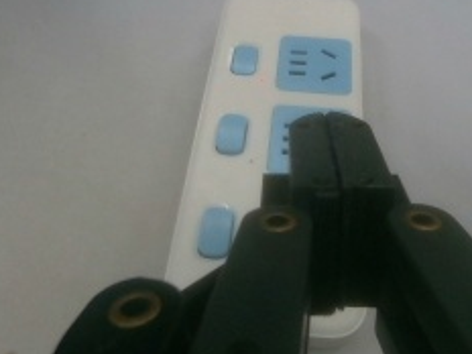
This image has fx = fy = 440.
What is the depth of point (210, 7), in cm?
26.2
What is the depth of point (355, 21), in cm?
22.1
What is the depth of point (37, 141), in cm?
21.0
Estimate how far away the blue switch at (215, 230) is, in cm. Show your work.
Actual size ≈ 1.8 cm
Edges: (215, 206), (215, 257)
Apparent size = 257 − 206 = 51 px
Depth = focal length × actual size ÷ apparent size = 440 × 1.8 ÷ 51 = 15.5 cm
